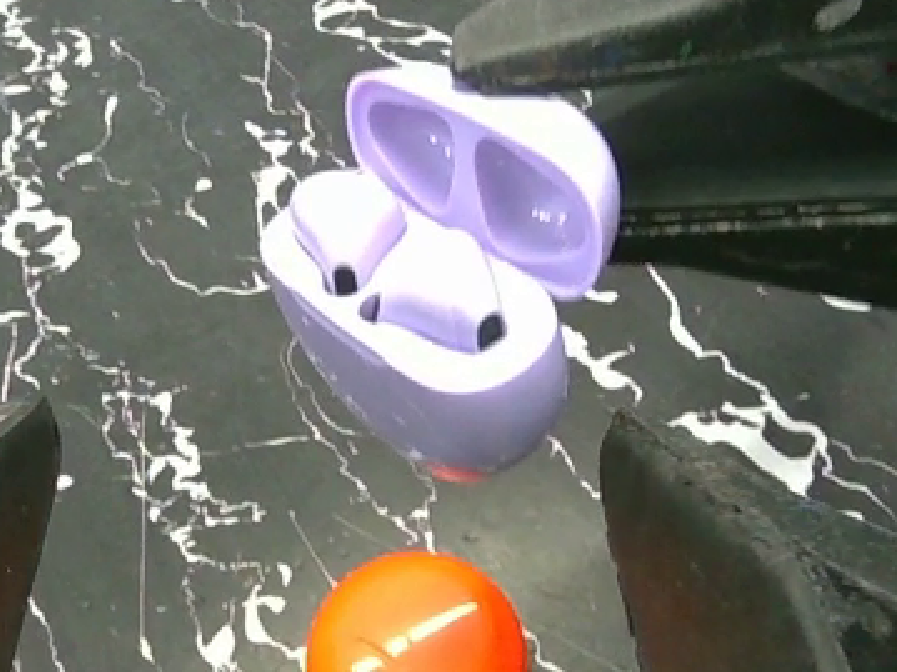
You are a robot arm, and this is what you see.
[INFO] the lavender charging case @ 421,263 side relative to gripper (left/right): Right
